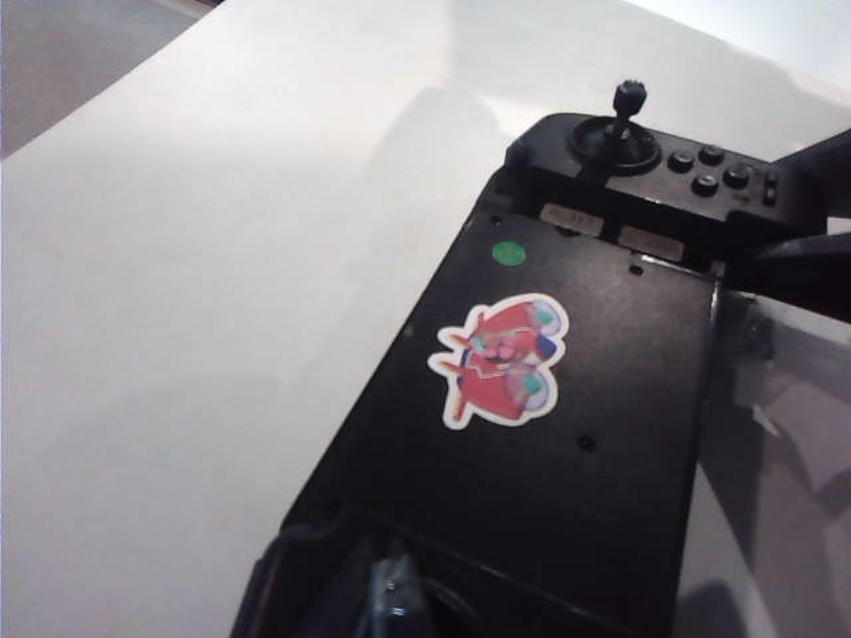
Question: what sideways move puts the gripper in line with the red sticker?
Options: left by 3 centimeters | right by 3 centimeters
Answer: right by 3 centimeters

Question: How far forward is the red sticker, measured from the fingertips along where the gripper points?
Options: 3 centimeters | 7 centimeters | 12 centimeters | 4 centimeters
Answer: 7 centimeters

